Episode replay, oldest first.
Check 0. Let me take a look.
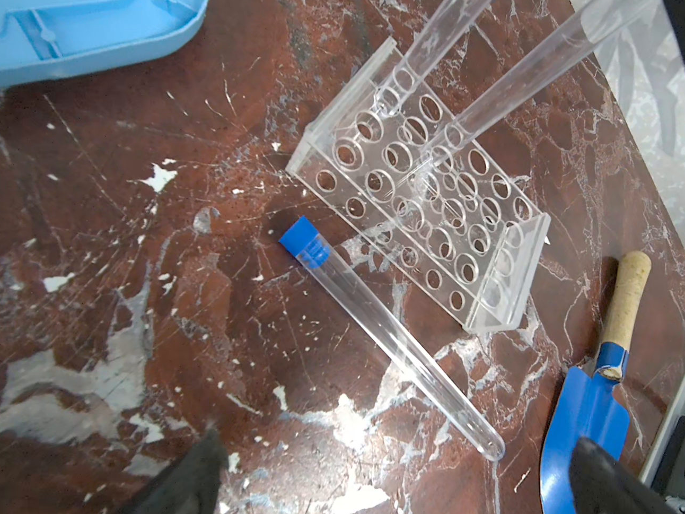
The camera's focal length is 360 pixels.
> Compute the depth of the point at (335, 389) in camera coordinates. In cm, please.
17.0 centimeters
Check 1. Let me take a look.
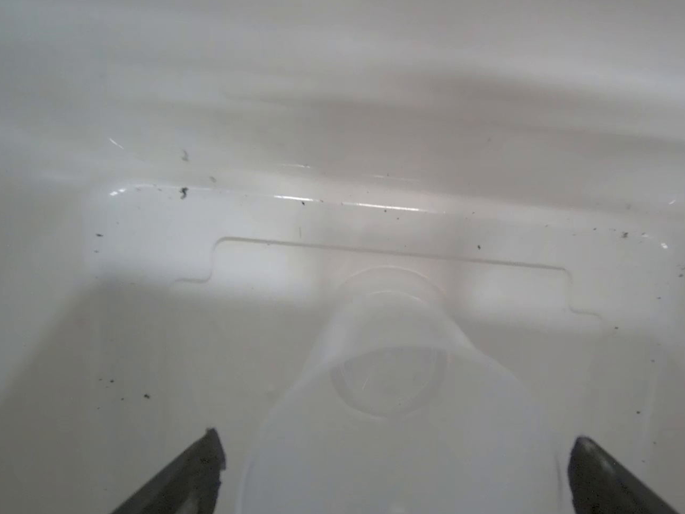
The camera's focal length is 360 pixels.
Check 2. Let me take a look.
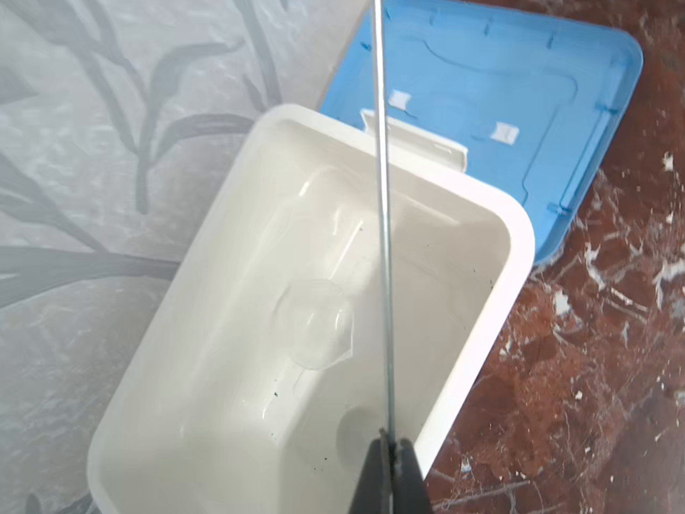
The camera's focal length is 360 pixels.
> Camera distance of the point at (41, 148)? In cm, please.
35.1 centimeters
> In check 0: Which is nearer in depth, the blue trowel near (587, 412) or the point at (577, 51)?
the point at (577, 51)
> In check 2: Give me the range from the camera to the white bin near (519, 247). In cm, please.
19.0 centimeters
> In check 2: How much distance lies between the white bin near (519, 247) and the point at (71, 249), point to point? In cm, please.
42.5 centimeters
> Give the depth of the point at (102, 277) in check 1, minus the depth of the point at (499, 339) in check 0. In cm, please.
-3.0 centimeters
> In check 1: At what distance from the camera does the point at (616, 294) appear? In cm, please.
15.8 centimeters
